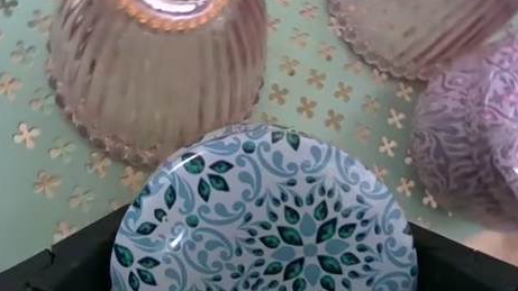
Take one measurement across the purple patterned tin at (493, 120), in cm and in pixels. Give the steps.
Actual size ≈ 5.1 cm
Opposite edges: (493, 48), (493, 225)
Apparent size = 225 - 48 = 177 px
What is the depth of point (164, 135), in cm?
10.3
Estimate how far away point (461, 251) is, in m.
0.075
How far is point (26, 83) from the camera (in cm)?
11.0
